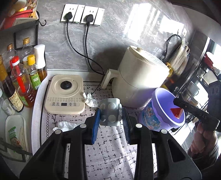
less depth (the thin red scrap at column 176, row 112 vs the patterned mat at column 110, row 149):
thin red scrap
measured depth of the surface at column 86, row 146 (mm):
233
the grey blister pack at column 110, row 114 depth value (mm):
118
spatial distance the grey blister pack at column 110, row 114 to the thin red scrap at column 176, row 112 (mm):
188
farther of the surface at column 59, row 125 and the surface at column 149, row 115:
surface at column 149, row 115
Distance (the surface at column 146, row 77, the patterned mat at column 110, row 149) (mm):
294
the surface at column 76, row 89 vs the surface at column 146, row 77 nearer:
surface at column 146, row 77
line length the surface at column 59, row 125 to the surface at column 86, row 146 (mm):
118
